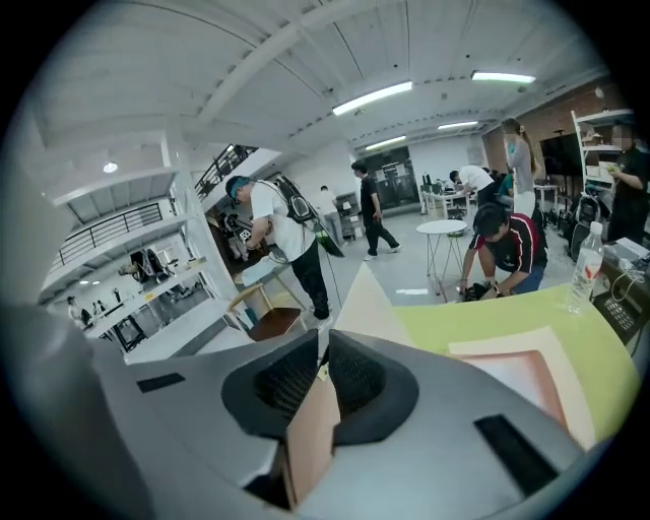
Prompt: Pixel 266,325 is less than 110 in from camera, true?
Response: Yes

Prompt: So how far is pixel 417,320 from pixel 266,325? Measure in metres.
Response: Approximately 1.14 m

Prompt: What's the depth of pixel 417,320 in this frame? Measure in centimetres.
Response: Approximately 39 cm

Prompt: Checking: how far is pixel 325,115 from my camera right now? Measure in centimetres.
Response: Approximately 234 cm

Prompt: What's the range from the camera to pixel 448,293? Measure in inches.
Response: Approximately 52 in

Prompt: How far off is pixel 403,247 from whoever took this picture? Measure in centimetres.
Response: Approximately 278 cm

